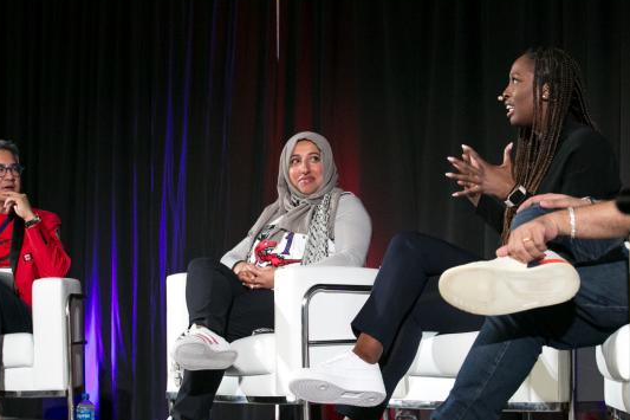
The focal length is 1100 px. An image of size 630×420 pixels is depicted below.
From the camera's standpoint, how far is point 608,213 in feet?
6.94

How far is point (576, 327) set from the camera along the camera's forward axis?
90.1 inches

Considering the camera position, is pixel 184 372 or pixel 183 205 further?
pixel 183 205

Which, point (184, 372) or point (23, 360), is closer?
point (184, 372)

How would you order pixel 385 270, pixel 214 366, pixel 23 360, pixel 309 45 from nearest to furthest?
pixel 385 270
pixel 214 366
pixel 23 360
pixel 309 45

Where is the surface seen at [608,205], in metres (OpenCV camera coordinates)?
(0.58, -0.01, 2.16)

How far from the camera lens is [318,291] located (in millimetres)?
3264

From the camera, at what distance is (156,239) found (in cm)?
574

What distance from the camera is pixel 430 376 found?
298cm

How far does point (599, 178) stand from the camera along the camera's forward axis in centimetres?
247

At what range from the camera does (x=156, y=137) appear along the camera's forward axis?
5.83 meters

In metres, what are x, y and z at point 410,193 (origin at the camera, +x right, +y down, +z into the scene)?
(0.40, -0.07, 4.63)

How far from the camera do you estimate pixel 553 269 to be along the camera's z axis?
200 cm

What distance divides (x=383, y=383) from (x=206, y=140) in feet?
10.6

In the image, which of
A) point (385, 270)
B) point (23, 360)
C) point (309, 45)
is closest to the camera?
point (385, 270)

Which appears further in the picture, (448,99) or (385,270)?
(448,99)

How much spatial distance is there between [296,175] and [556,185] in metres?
1.54

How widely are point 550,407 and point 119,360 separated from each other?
11.5 feet

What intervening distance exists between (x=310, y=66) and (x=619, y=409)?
10.5 feet

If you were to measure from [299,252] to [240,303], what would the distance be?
0.34 m

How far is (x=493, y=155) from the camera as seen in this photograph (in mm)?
4300

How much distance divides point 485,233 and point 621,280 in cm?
207

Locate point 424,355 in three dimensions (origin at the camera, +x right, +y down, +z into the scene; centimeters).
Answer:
(30, 39, 295)
